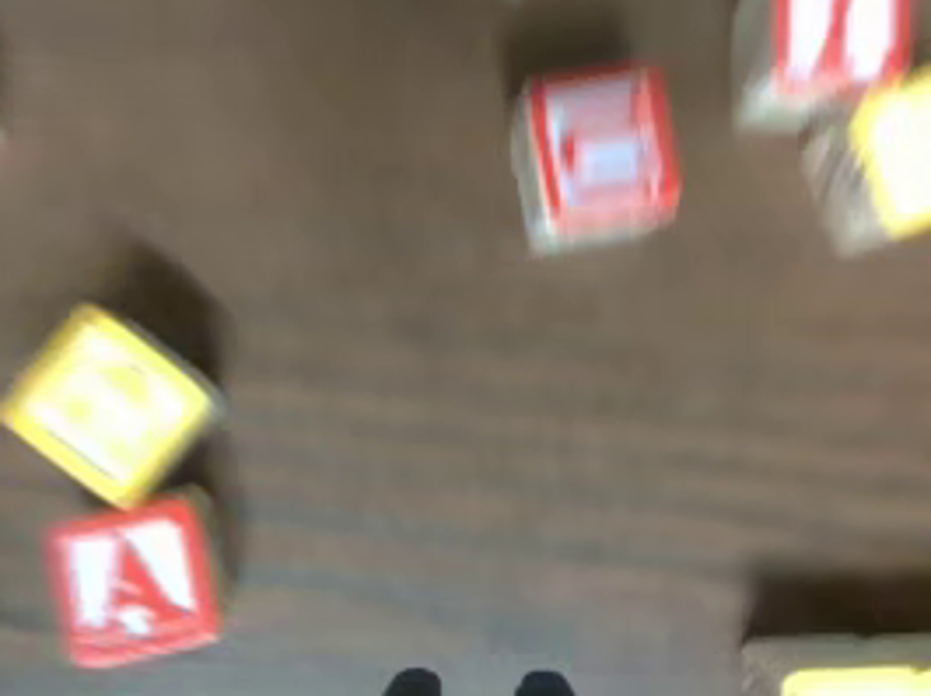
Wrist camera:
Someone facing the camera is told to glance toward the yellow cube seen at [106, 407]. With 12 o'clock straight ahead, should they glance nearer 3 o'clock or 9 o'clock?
3 o'clock
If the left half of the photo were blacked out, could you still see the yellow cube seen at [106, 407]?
no
